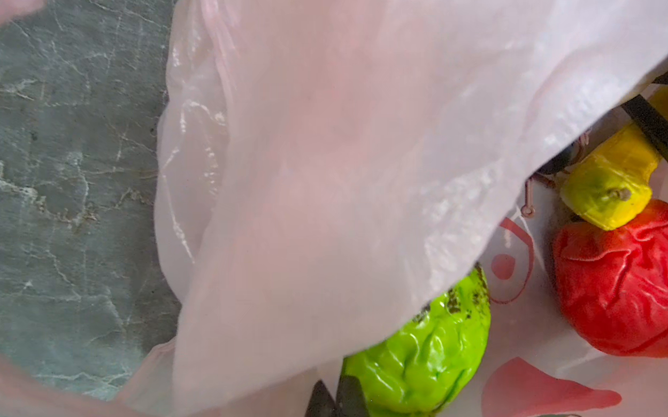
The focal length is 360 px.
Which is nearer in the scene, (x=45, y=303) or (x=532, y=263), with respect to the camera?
(x=45, y=303)

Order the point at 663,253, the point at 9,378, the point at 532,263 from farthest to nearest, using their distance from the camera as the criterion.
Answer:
1. the point at 532,263
2. the point at 663,253
3. the point at 9,378

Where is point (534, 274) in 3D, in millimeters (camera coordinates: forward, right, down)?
(197, 110, 34)

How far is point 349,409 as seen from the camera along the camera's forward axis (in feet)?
0.25

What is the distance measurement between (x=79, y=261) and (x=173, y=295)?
36 millimetres

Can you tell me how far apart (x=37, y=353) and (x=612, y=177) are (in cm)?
24.4

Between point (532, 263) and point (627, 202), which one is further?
point (532, 263)

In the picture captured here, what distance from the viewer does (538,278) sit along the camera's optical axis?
198mm

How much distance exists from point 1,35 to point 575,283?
272mm

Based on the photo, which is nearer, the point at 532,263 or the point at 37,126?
the point at 37,126

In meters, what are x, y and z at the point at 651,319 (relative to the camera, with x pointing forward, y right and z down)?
(0.159, 0.142, 0.046)

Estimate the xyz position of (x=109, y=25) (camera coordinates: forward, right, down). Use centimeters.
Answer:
(15.3, -9.6, -7.3)

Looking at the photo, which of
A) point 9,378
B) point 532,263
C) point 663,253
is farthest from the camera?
point 532,263

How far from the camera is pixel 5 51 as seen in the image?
0.460 feet

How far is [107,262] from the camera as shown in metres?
0.14

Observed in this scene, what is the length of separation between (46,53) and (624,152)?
254mm

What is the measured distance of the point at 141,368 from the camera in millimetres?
141

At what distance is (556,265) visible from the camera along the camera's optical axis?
0.19 m

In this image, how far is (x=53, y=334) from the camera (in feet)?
0.44

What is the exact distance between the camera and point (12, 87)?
0.458 feet

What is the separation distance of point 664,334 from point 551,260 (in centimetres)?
5.4

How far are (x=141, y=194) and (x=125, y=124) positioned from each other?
2.8cm

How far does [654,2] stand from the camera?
0.06m
